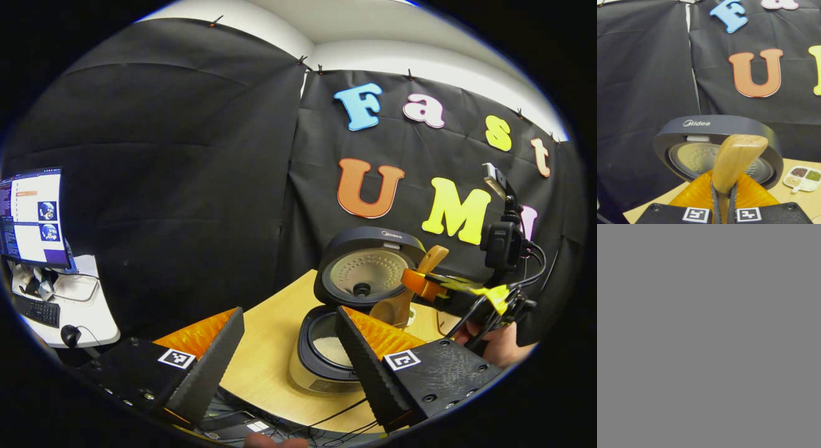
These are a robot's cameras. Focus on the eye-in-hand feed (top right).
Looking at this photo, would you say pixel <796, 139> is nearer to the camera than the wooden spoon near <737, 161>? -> No
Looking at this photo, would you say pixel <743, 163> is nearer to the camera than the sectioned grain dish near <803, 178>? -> Yes
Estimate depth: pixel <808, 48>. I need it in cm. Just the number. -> 50.7
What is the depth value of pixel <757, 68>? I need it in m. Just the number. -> 0.701
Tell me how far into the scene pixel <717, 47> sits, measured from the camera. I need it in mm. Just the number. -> 827
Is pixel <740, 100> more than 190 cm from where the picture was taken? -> No
